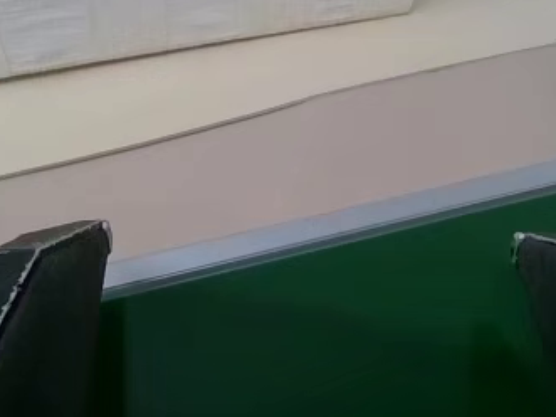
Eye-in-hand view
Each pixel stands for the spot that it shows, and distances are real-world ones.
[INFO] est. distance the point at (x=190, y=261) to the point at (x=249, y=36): 15 cm
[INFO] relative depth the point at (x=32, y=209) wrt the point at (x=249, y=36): -4 cm
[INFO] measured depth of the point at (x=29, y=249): 8 cm
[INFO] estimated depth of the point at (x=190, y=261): 11 cm
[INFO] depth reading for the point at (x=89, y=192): 21 cm
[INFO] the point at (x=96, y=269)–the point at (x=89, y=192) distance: 12 cm
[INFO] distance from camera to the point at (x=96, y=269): 9 cm
